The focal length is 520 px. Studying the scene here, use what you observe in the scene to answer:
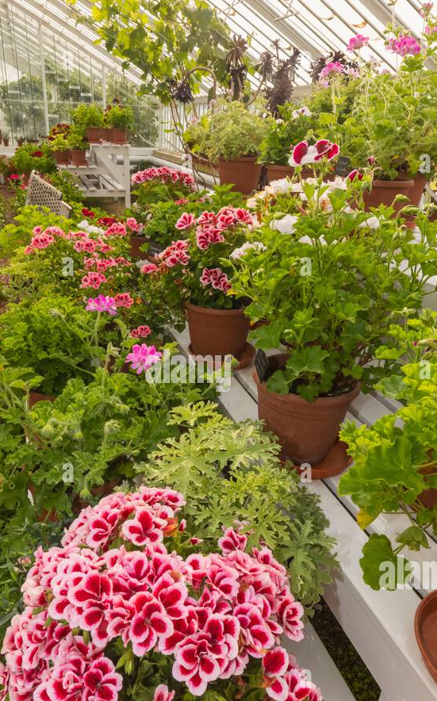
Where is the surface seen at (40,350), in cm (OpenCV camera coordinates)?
(-74, 1, 215)

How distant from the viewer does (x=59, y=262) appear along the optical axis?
3.20 metres

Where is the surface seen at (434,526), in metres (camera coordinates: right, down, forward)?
(0.35, 0.29, 0.83)

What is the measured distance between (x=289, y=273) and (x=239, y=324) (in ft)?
2.12

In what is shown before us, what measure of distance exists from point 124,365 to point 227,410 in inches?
22.5

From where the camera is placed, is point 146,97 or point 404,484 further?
point 146,97

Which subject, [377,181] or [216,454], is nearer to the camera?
[216,454]

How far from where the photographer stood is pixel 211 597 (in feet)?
2.84

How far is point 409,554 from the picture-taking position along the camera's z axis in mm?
1250

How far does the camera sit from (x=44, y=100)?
609 inches

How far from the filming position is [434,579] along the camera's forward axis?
3.51 ft

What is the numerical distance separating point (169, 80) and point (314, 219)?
2.96 meters

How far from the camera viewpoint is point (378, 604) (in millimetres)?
1139

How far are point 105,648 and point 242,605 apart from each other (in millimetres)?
297

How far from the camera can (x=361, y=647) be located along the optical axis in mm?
1190

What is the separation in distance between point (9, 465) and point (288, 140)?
83.6 inches

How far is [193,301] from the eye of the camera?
2237 mm

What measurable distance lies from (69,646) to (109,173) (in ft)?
27.3

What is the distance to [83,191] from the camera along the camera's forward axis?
25.5 ft

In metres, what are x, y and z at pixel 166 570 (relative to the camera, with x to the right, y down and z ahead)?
(-0.09, 0.39, 0.88)

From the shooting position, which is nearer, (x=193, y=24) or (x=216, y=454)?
(x=216, y=454)

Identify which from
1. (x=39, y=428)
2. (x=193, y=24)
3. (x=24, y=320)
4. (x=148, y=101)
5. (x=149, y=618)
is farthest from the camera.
(x=148, y=101)

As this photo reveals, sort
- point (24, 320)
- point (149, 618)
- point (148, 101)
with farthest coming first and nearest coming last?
1. point (148, 101)
2. point (24, 320)
3. point (149, 618)
